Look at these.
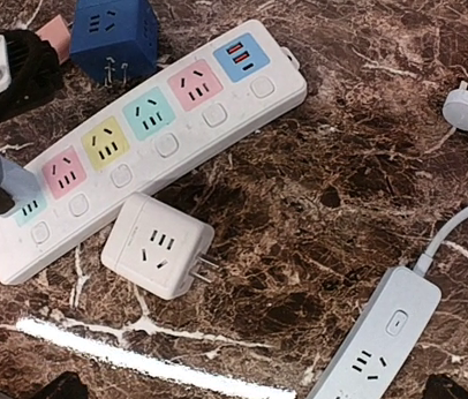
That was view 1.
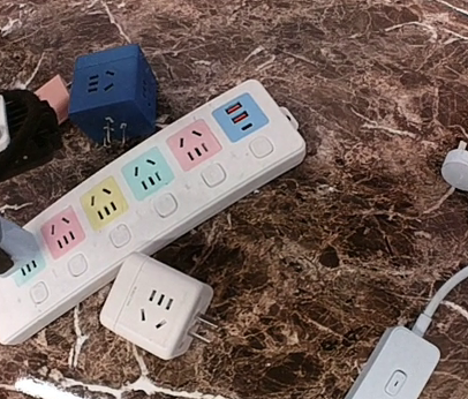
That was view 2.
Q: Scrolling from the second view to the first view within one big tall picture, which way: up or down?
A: down
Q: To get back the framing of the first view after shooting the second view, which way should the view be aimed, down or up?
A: down
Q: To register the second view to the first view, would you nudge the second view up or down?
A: up
